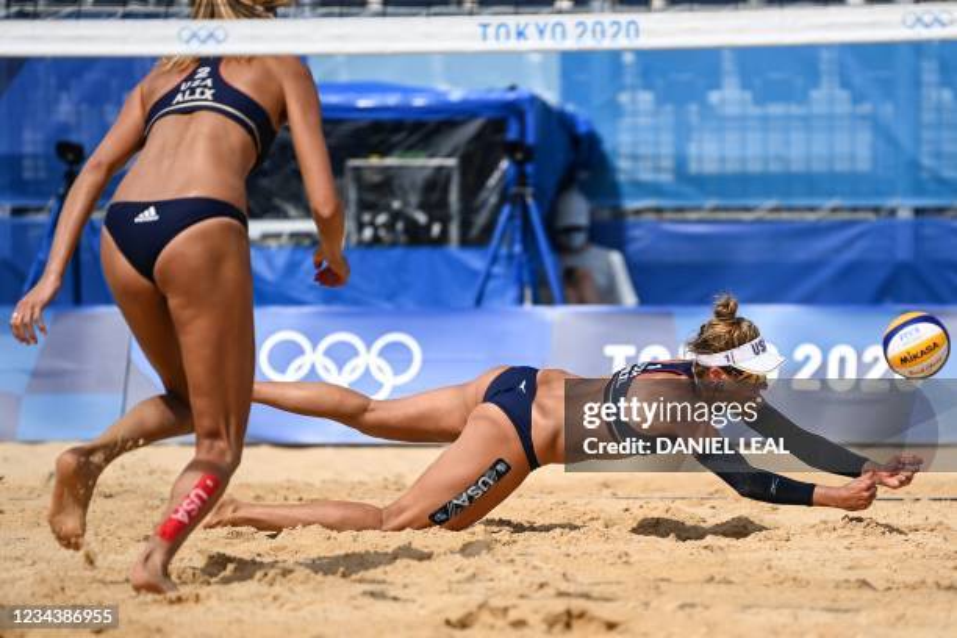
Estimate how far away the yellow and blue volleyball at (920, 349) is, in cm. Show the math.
Edge pixels: (882, 345), (951, 345)
Physical span ≈ 27.7 cm
Apparent span = 951 - 882 = 69 px
Focal length ≈ 2900 px
Distance = focal length * physical span / apparent span = 2900 * 27.7 / 69 = 1164.2 cm
